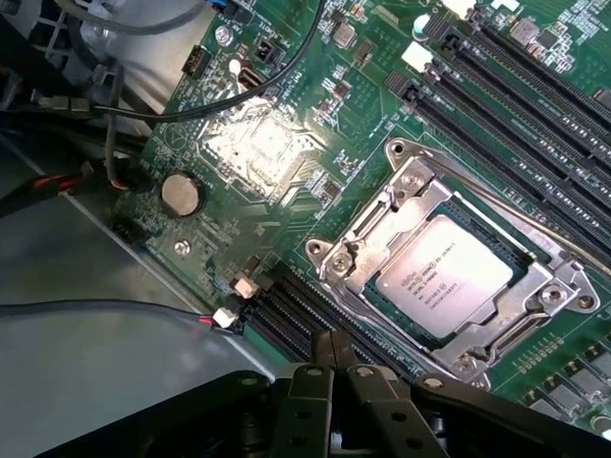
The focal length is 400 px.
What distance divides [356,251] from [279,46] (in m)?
0.09

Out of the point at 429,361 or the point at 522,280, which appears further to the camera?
the point at 429,361

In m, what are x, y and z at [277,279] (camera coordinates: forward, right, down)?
(0.178, -0.012, 0.022)

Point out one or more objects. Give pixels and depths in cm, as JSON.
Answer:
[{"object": "cpu", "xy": [448, 275], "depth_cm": 16.1}]

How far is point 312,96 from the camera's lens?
0.552 ft

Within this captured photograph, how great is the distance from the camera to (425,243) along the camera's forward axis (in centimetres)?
16.2

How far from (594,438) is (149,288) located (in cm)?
17.8

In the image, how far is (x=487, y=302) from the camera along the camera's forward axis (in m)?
0.16

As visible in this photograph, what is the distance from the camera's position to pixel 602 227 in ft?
0.48

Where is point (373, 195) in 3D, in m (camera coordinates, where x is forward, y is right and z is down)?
(0.171, 0.029, -0.014)

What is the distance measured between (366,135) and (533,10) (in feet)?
0.23

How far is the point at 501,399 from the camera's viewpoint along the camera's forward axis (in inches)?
3.76

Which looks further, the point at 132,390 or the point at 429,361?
the point at 429,361

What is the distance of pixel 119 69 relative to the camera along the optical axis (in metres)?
0.19

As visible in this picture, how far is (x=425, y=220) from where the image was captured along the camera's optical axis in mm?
160

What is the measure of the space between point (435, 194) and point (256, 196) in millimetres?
79

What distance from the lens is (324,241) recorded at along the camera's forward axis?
18.2 cm
